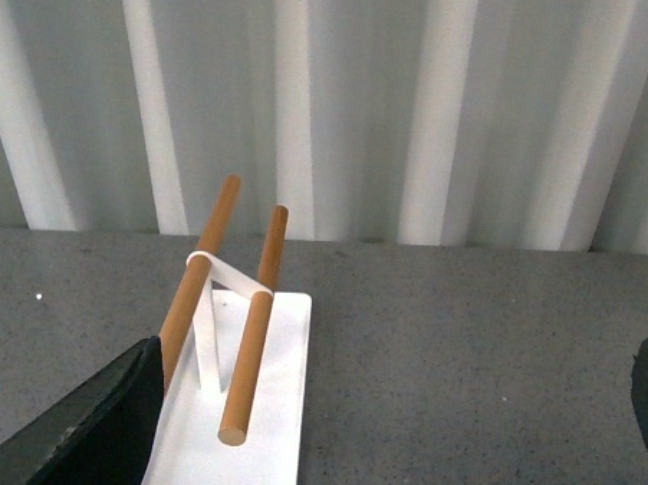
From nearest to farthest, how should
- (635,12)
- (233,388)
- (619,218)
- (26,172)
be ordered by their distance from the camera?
(233,388), (635,12), (26,172), (619,218)

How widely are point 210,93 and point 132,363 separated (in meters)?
0.563

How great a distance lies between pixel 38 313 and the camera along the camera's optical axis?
0.556 metres

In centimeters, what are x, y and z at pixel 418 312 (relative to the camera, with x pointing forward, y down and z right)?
(57.1, 7.0, 9.5)

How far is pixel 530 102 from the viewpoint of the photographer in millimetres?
632

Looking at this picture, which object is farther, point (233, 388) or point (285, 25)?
point (285, 25)

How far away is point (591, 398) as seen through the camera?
1.562ft

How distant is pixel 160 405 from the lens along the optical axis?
100 mm

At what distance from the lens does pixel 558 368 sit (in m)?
0.507

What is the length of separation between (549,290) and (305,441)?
12.85 inches

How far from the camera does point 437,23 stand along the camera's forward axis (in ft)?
1.791

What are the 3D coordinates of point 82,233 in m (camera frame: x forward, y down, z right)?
(0.684, -0.011, -0.285)

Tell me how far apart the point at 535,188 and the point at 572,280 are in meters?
0.121

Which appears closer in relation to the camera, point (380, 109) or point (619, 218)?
point (380, 109)

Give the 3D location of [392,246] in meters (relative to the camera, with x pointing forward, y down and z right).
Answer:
(0.679, 0.004, 0.082)

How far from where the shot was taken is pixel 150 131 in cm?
61.5

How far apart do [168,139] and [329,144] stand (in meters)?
0.171

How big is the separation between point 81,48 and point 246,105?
180 mm

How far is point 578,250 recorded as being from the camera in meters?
0.687

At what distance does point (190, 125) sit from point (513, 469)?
454mm

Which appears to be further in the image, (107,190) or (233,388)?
(107,190)

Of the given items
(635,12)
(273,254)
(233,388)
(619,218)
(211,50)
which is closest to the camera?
(233,388)

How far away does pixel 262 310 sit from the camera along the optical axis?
1.254 ft
